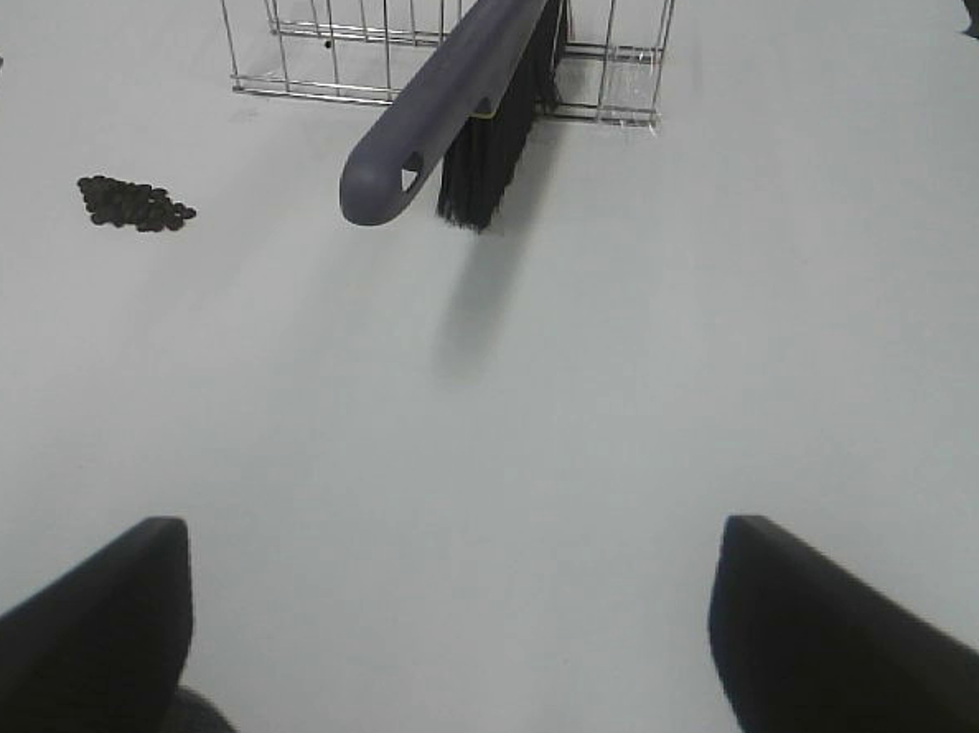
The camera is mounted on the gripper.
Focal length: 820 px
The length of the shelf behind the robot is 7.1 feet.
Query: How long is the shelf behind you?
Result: The shelf behind you is 7.1 feet long.
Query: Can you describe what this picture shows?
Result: A dark-handled brush rests against a metal wire basket on a pale surface, with a small pile of dark beans to the left and two dark gripper fingers in the foreground.
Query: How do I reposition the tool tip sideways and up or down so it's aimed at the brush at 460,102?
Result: Right 1.1 cm / up 4.6 cm
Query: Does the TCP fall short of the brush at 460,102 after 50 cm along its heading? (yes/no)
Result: No
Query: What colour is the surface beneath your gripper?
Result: White or pale grey
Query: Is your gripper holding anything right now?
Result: No, your gripper is open and isn't holding anything.
